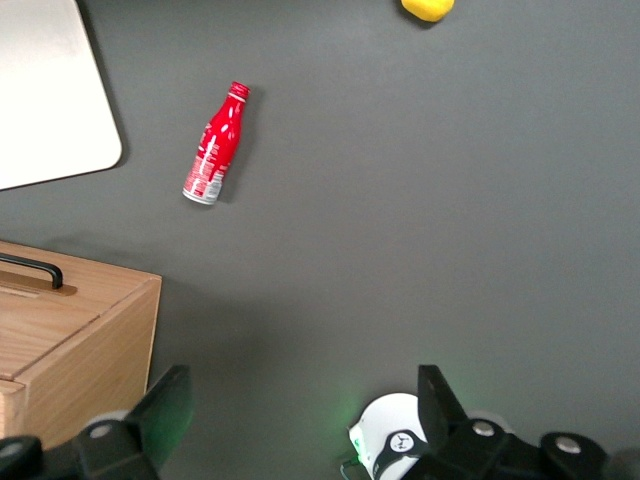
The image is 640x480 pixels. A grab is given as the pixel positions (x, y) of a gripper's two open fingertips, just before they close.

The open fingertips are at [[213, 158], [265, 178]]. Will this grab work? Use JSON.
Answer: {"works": false, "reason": "finger_hits_object"}

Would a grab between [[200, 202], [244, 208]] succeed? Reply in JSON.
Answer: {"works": false, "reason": "finger_hits_object"}

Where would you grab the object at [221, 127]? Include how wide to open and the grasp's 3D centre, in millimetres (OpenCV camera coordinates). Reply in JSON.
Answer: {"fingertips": [[199, 134], [242, 153]], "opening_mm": 73, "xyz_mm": [-164, -154, 611]}

